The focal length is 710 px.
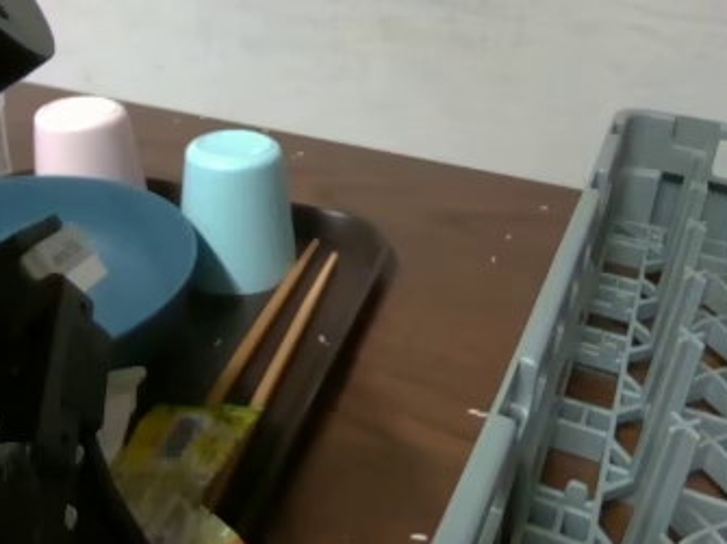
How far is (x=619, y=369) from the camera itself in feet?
1.24

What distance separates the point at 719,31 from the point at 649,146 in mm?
120

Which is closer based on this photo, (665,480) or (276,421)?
(665,480)

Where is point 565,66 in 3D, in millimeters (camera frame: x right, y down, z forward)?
(165, -169, 561)

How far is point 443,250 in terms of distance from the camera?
19.75 inches

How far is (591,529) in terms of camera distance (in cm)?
27.6

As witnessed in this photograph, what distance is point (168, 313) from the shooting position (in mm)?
342

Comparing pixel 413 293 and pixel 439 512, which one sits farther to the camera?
pixel 413 293

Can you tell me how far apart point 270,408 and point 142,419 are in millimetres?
60

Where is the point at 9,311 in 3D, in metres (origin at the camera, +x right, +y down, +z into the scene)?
(-0.097, 0.011, 0.199)

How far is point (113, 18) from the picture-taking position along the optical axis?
0.70 metres

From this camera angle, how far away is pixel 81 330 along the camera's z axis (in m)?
0.19

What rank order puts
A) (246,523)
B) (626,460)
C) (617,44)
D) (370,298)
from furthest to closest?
(617,44), (370,298), (626,460), (246,523)

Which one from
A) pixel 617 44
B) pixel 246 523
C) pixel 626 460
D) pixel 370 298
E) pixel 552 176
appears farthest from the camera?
pixel 552 176

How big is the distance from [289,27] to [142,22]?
0.529 feet

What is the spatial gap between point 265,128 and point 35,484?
623mm

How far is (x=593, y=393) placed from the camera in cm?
36.8

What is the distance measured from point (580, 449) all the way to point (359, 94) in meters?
0.41

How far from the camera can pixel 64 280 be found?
7.71 inches

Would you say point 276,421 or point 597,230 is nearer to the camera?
point 276,421

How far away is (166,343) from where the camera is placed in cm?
35.6

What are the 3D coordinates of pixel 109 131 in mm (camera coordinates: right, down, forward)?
(-161, -90, 453)

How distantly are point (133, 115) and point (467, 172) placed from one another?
0.34 metres
